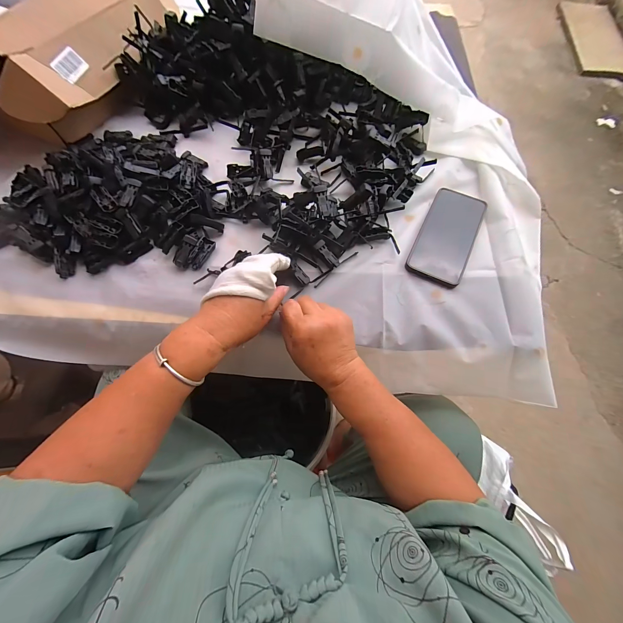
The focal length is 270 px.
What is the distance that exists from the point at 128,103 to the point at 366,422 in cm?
72.4

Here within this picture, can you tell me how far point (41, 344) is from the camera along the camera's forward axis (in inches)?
14.48

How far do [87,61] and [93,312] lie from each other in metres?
0.426

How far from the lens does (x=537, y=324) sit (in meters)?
0.356

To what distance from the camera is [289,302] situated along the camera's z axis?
321 mm

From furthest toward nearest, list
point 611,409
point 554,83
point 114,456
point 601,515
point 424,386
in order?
1. point 554,83
2. point 611,409
3. point 601,515
4. point 424,386
5. point 114,456

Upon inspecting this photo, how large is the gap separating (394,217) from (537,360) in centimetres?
27.6

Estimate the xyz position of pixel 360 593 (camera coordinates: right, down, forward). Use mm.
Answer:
(33, 191, 184)

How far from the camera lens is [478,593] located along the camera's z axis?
0.196 meters

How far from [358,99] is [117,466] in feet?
2.249

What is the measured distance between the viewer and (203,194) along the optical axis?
1.369 feet

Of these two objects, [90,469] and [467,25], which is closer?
[90,469]

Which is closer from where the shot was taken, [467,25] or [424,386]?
[424,386]

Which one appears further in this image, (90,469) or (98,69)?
(98,69)

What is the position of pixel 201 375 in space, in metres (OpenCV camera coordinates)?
(-0.111, 0.065, 0.275)

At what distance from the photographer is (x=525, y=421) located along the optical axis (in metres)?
0.796

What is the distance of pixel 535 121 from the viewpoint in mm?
1378

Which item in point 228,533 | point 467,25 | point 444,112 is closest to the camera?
point 228,533

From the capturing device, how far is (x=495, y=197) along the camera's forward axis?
42.6cm

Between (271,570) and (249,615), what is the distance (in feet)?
0.102

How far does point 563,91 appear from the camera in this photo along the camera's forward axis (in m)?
1.408

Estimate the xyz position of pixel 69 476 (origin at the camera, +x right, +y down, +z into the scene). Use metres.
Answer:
(-0.193, 0.132, 0.217)

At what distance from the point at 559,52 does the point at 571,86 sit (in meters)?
0.246
